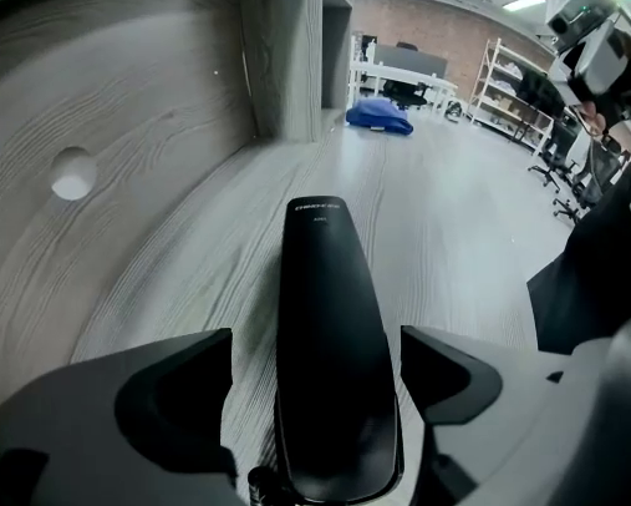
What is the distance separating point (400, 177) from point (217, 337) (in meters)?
0.289

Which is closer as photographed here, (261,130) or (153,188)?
(153,188)

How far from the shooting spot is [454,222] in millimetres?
204

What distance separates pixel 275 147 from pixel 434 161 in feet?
0.971

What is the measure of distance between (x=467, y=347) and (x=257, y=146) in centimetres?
38.5

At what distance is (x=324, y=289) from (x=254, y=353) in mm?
84

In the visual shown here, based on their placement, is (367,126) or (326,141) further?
(367,126)

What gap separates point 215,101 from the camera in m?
0.215

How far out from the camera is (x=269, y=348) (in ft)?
0.440

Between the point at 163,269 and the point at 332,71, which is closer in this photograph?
the point at 163,269

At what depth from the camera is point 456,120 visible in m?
2.188

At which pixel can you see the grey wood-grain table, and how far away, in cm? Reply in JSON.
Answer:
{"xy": [456, 216], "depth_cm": 21.0}

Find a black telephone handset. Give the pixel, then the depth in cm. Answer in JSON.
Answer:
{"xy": [331, 353], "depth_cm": 10.0}

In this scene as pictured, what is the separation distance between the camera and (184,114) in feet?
0.593

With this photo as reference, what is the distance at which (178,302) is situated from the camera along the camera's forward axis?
0.494ft

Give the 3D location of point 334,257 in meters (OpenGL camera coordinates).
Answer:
(0.012, -0.003, -0.120)

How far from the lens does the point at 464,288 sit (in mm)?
155

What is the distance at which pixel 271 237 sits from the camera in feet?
0.627

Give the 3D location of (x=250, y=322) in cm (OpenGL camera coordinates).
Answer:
(-5.2, -5.6, -14.5)
